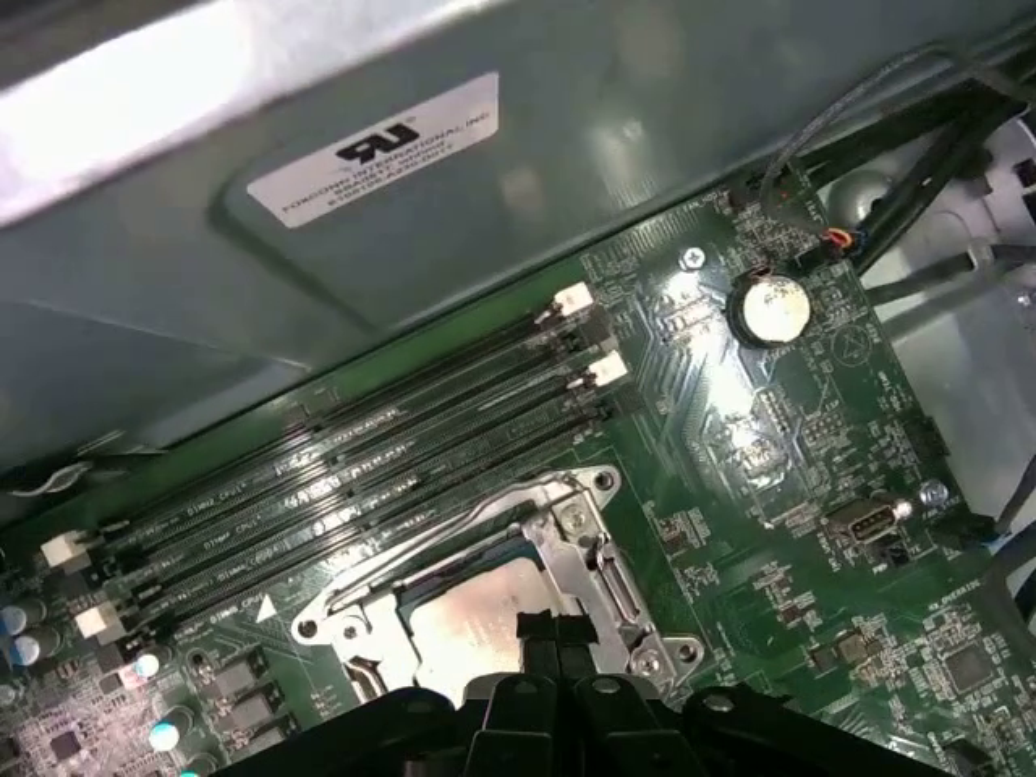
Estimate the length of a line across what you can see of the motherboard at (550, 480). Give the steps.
True span ≈ 24.9 cm
Endpoints: (115, 482), (952, 480)
Apparent span = √((952 − 115)² + (482 − 480)²) = 837 px
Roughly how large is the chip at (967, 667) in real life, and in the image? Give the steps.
True span ≈ 1.3 cm
Endpoints: (950, 677), (987, 658)
Apparent span = √((987 − 950)² + (677 − 658)²) = 42 px
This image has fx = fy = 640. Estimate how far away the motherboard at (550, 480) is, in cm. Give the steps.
Depth = focal length × true span / apparent span = 640 × 24.9 / 837 = 19.0 cm
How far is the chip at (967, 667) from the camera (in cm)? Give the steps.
Depth = focal length × true span / apparent span = 640 × 1.3 / 42 = 19.8 cm
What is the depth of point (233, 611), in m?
0.183
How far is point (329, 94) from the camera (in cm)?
6.1
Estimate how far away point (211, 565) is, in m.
0.182
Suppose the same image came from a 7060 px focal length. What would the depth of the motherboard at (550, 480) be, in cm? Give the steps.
Depth = focal length × true span / apparent span = 7060 × 24.9 / 837 = 210.0 cm
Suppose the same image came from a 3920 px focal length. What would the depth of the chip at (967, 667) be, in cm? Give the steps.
Depth = focal length × true span / apparent span = 3920 × 1.3 / 42 = 121.3 cm
